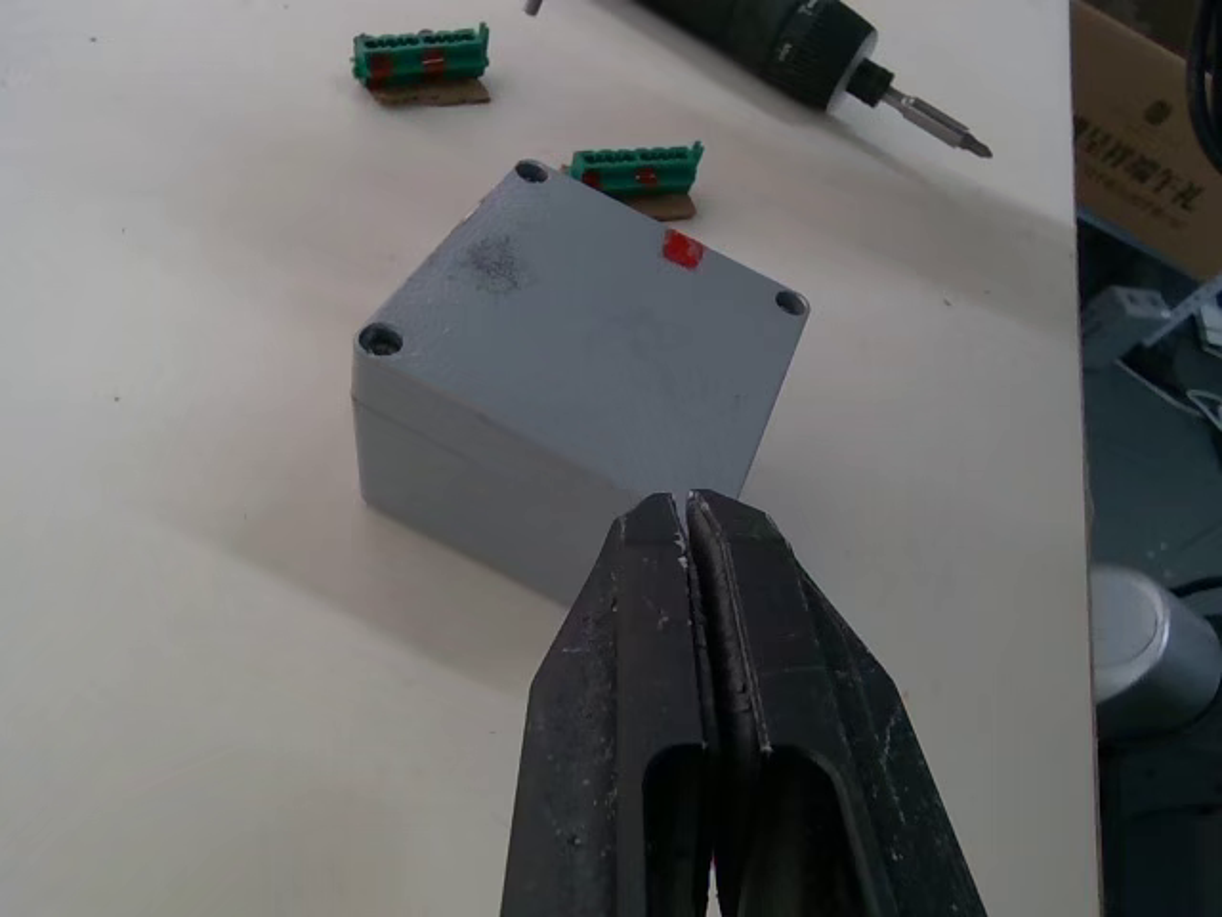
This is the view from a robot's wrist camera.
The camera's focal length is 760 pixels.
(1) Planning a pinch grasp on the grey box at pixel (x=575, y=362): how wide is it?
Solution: 3 in
